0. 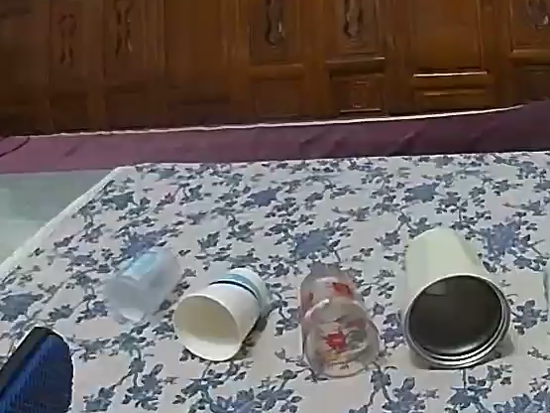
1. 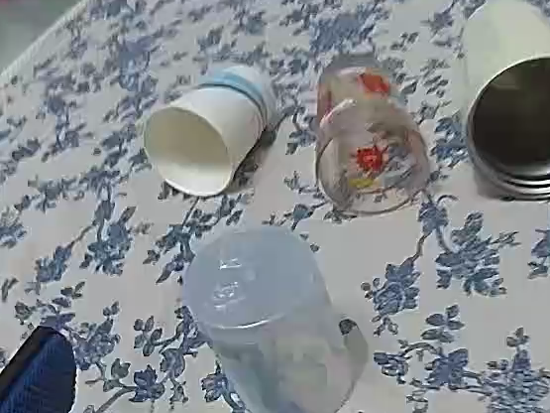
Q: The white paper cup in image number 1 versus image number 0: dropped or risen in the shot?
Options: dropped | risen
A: risen
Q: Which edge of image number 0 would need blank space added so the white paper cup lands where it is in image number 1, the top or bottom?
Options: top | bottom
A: bottom
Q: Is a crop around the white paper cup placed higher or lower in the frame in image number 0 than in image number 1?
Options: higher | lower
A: lower
